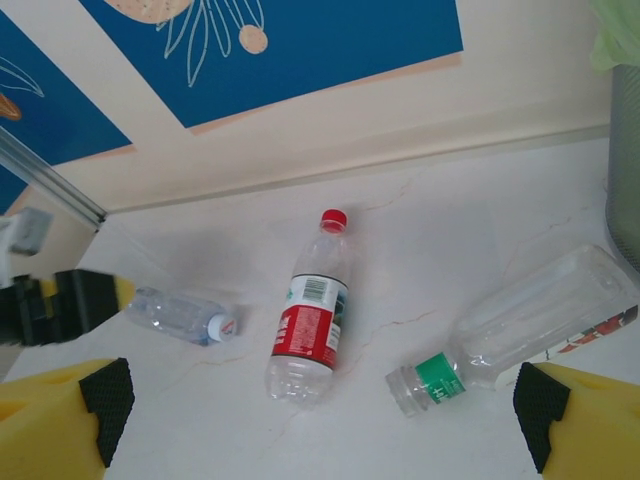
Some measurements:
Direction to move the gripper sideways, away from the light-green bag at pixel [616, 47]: left.
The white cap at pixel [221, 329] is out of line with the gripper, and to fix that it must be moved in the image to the right.
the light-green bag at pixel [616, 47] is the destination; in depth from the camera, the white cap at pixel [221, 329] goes closer
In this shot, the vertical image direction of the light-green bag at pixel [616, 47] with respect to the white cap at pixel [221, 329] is up.
